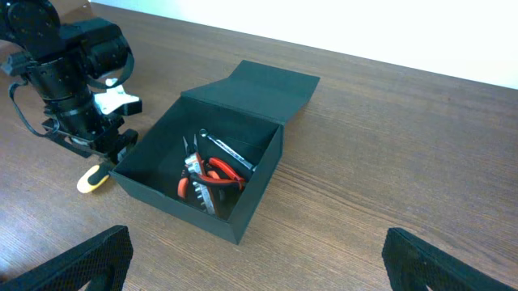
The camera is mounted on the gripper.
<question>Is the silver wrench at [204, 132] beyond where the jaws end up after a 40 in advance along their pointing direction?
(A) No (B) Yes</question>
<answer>(A) No</answer>
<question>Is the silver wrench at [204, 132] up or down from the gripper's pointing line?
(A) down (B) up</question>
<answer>(A) down</answer>
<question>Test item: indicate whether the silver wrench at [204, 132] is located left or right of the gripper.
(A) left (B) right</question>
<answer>(A) left</answer>
